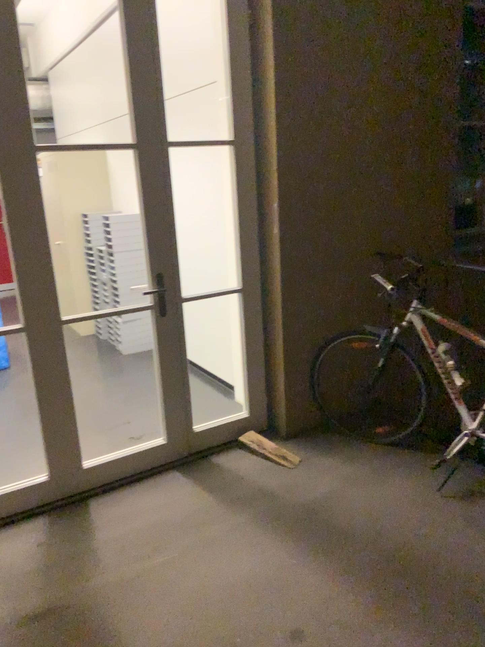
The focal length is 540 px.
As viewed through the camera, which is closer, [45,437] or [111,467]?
[45,437]

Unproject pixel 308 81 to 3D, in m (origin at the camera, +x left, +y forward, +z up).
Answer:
(-0.35, 2.79, 1.22)

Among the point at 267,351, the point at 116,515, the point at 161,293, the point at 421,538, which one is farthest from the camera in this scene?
the point at 267,351

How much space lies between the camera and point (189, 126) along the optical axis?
3.91 meters

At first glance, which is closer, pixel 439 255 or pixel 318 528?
pixel 318 528

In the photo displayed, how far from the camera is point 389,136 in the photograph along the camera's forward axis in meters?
3.16

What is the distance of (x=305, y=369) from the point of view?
320cm

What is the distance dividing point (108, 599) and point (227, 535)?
0.56 metres

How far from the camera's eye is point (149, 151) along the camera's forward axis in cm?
259

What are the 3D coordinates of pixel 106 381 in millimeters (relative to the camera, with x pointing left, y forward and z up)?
(1052, 4188, -507)

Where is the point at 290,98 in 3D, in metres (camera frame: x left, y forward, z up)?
(-0.25, 2.78, 1.12)

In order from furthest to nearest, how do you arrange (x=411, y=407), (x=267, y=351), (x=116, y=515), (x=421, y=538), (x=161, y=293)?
(x=411, y=407), (x=267, y=351), (x=161, y=293), (x=116, y=515), (x=421, y=538)

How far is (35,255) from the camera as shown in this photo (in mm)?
2416

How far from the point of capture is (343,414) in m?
3.33

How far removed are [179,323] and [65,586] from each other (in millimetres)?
1318

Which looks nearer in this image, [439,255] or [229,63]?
[229,63]

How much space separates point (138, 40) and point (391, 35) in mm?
1486

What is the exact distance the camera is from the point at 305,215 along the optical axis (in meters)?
2.96

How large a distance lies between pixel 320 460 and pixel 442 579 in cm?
97

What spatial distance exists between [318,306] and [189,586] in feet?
5.48

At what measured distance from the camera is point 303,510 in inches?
98.7

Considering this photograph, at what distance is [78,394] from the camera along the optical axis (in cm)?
369

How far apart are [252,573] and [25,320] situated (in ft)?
4.83
